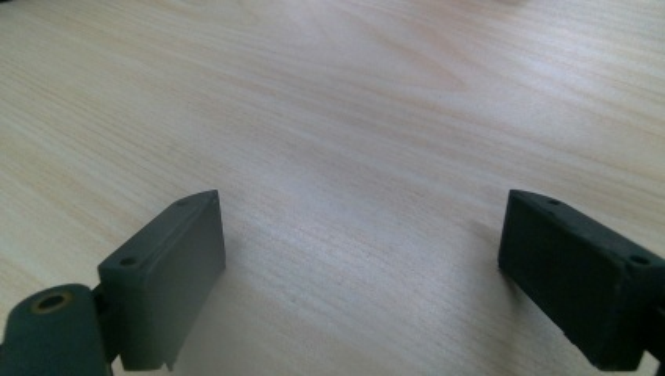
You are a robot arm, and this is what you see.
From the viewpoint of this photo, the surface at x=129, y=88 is 14 cm away.
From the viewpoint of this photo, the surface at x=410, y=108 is 13 cm away.
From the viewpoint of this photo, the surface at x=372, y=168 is 12 cm away.
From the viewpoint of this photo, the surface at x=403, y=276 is 10 cm away.
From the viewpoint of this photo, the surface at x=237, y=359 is 9 cm away.
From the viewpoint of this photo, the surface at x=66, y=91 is 14 cm away.
